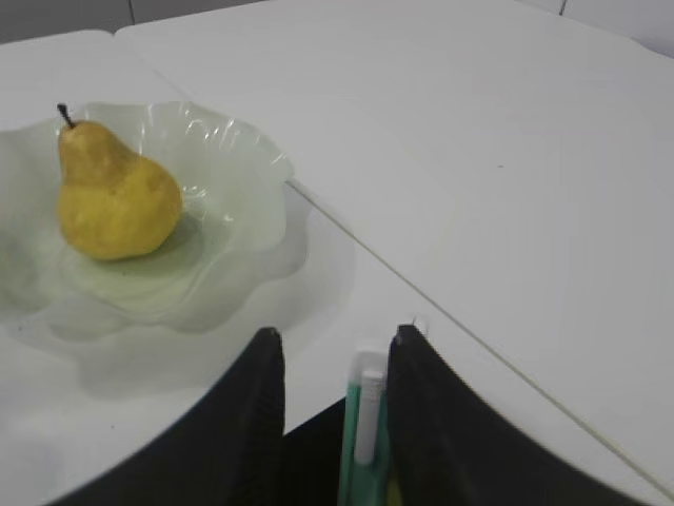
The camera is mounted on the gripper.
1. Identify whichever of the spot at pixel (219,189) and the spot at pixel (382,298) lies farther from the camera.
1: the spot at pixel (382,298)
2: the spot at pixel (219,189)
2: the spot at pixel (219,189)
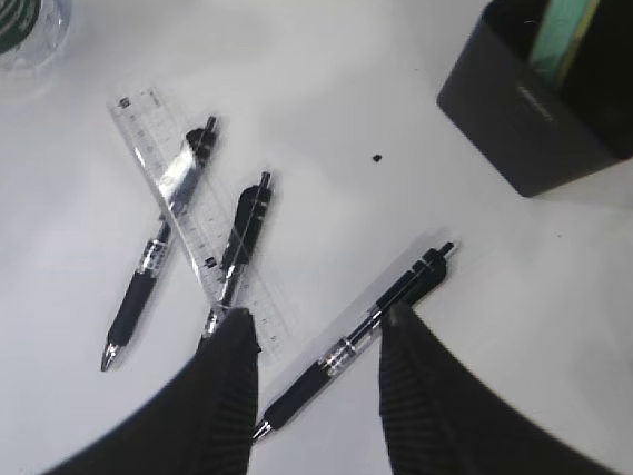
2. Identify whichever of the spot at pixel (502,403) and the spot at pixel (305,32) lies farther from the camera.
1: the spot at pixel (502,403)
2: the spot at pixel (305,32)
2: the spot at pixel (305,32)
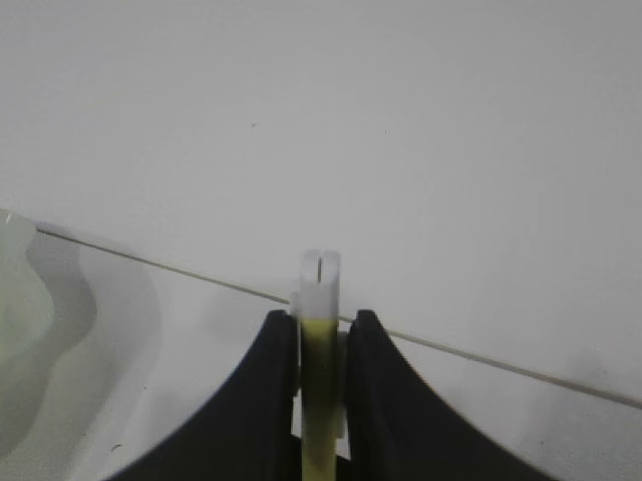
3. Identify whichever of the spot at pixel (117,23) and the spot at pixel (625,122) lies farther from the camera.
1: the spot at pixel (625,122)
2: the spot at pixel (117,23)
2: the spot at pixel (117,23)
